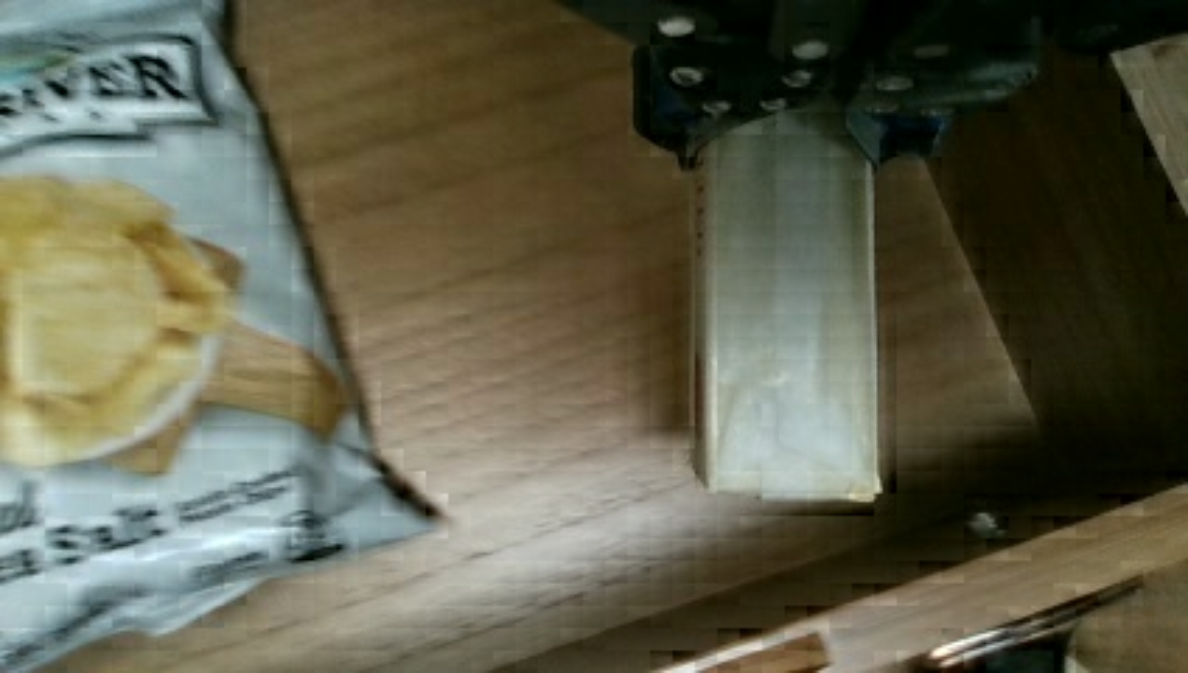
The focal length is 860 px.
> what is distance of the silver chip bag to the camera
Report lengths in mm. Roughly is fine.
Around 197 mm
